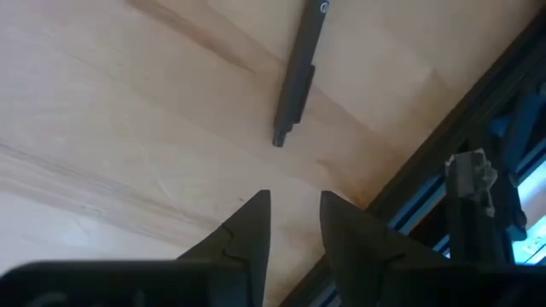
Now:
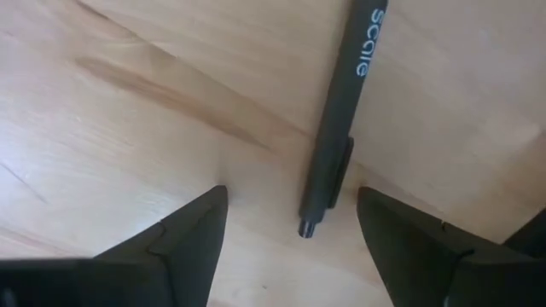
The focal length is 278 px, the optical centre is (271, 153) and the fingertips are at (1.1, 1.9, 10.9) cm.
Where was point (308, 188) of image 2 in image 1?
[280, 105]
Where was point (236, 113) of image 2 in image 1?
[230, 40]
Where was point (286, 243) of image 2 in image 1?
[260, 155]
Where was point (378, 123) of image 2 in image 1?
[332, 56]
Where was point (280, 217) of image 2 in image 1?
[256, 132]
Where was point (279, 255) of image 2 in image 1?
[254, 167]
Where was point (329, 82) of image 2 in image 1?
[299, 20]
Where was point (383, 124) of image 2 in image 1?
[336, 58]
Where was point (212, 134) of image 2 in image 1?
[209, 57]
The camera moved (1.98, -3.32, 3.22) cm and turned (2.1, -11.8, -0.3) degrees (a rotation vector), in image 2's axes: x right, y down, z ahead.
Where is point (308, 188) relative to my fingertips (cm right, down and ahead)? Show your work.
Same point in image 1: (280, 105)
Lens distortion: small
Corrected for the turn = (280, 105) rotated by (-2.1, 11.8, 0.3) degrees = (339, 114)
Shift in y = 114 - 188 = -74 px
Pixels from centre = 114 - 153 = -39 px
Depth = (focal length · move down - pixels from centre · move ahead) / shift = (278 · (-3.32) - (-39) · 3.22) / (-74) = (-922.96 - (-125.58)) / (-74) = -797.38 / (-74) = 10.8 cm
Right of the camera = (x - centre x) · depth / focal length = (308 - 271) · 10.8 / 278 = 1.4 cm
Down from the camera = (y - centre y) · depth / focal length = (188 - 153) · 10.8 / 278 = 1.4 cm
From the fingertips = (right, down, depth) - fingertips = (1.4, 1.4, 10.8) - (1.1, 1.9, 10.9) = (0.3, -0.5, -0.1) cm
Is that point where the fingertips would close? yes
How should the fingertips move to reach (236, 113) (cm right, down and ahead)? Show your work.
Same point in image 1: (230, 40)
Lens distortion: small
Corrected for the turn = (230, 40) rotated by (-2.1, 11.8, 0.3) degrees = (288, 53)
Shift in y = 53 - 113 = -60 px
Pixels from centre = 53 - 153 = -100 px
Depth = (focal length · move down - pixels from centre · move ahead) / shift = (278 · (-3.32) - (-100) · 3.22) / (-60) = (-922.96 - (-322)) / (-60) = -600.96 / (-60) = 10.0 cm
Right of the camera = (x - centre x) · depth / focal length = (236 - 271) · 10.0 / 278 = -1.3 cm
Down from the camera = (y - centre y) · depth / focal length = (113 - 153) · 10.0 / 278 = -1.4 cm
From the fingertips = (right, down, depth) - fingertips = (-1.3, -1.4, 10.0) - (1.1, 1.9, 10.9) = (-2.4, -3.3, -0.9) cm
Is that point where the fingertips would close? no
